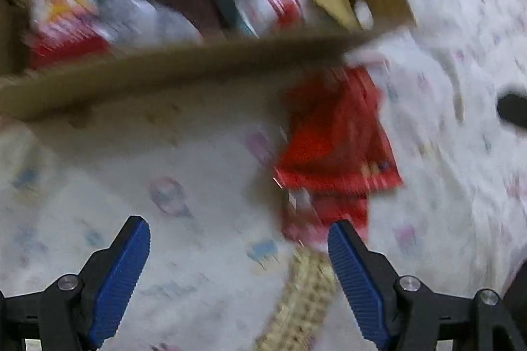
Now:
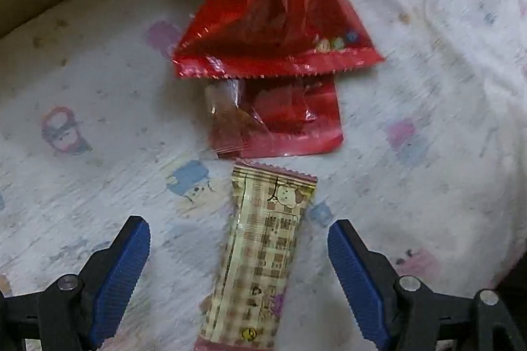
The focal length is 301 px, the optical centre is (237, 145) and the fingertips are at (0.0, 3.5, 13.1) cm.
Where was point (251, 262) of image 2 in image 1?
[299, 311]
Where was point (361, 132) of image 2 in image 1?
[379, 232]
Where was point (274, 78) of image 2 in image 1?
[332, 191]
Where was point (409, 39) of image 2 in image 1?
[422, 167]
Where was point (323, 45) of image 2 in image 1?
[365, 170]
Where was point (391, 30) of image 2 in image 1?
[411, 161]
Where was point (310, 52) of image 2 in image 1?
[356, 175]
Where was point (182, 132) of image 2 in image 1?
[262, 217]
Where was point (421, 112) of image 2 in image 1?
[421, 221]
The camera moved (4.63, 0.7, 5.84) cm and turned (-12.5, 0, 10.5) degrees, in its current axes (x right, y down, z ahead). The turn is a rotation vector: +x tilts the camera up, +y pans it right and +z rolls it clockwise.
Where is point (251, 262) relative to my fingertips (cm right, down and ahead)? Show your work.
Same point in image 1: (299, 311)
Lens distortion: too large to triangulate
Depth ≈ 12.1 cm
Right of the camera ≈ 0.6 cm
Down from the camera ≈ 5.0 cm
Offset = (right, down, depth) - fingertips = (0.6, 5.0, 12.1) - (0.0, 3.5, 13.1) = (0.6, 1.5, -1.0) cm
Is that point where the fingertips would close? maybe
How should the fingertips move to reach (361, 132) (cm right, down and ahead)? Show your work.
Same point in image 1: (379, 232)
Lens distortion: too large to triangulate
Depth ≈ 14.1 cm
Right of the camera ≈ 6.2 cm
Down from the camera ≈ -0.6 cm
Offset = (right, down, depth) - fingertips = (6.2, -0.6, 14.1) - (0.0, 3.5, 13.1) = (6.2, -4.1, 1.0) cm
Is that point where the fingertips would close? no
